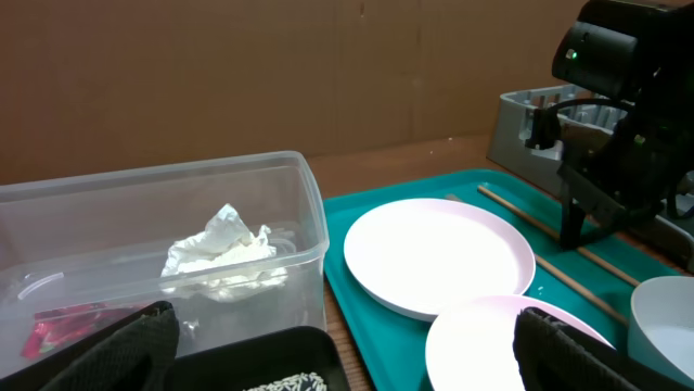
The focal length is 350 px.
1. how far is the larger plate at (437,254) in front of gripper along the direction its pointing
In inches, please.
9.3 inches
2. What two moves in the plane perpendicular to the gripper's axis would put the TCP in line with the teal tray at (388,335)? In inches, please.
right: 1.3 inches and down: 6.2 inches
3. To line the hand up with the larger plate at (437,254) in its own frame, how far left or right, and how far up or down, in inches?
right: 3.7 inches and down: 5.7 inches
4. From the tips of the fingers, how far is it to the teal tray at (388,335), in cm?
21.4 centimetres
